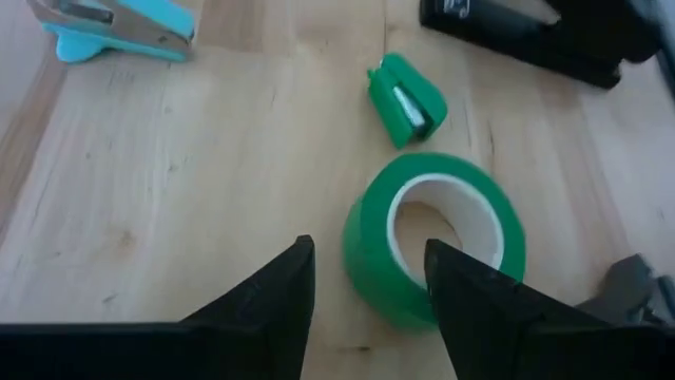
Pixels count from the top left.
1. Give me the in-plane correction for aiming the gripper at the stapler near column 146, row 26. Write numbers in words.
Nine centimetres to the left, seven centimetres up
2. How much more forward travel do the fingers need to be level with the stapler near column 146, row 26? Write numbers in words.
Five centimetres
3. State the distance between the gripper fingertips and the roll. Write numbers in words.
Four centimetres
